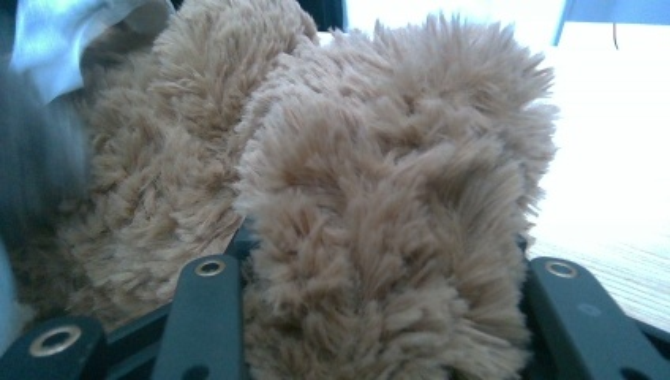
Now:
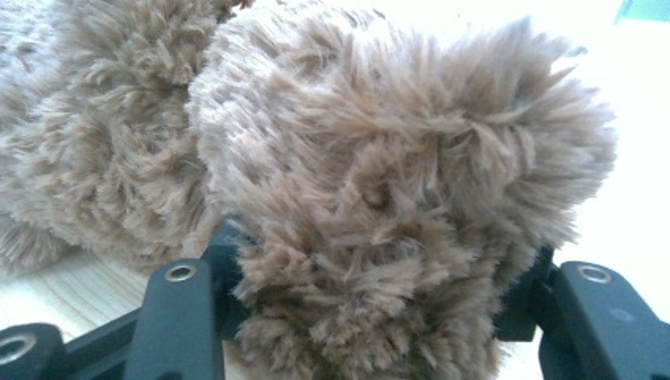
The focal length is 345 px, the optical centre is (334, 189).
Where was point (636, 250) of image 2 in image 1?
hidden
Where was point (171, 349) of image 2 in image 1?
on the gripper
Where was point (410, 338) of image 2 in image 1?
out of view
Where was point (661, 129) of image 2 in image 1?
[630, 168]
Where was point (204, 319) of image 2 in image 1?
on the gripper
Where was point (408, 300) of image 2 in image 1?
out of view
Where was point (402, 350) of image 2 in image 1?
out of view
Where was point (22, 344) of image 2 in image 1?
on the gripper
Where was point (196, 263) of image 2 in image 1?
on the gripper
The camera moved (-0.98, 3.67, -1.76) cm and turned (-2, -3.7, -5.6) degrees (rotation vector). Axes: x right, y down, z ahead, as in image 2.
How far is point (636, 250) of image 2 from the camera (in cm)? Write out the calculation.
Same point in image 1: hidden, so can't triangulate
Depth ~ 15.3 cm
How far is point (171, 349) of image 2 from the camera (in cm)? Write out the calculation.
Same point in image 1: it moves with the camera, so can't triangulate
Depth ~ 5.3 cm
